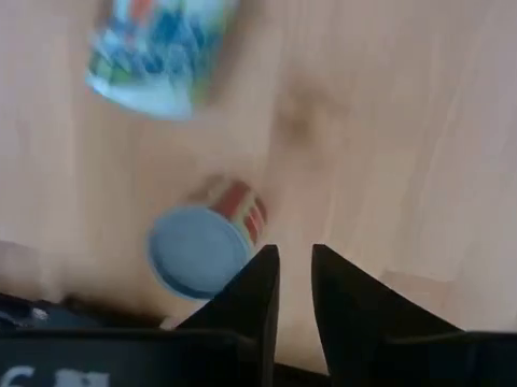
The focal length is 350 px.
three-part TCP move to the small teal can at (157, 41) = left 2 inches, up 3 inches, forward 3 inches
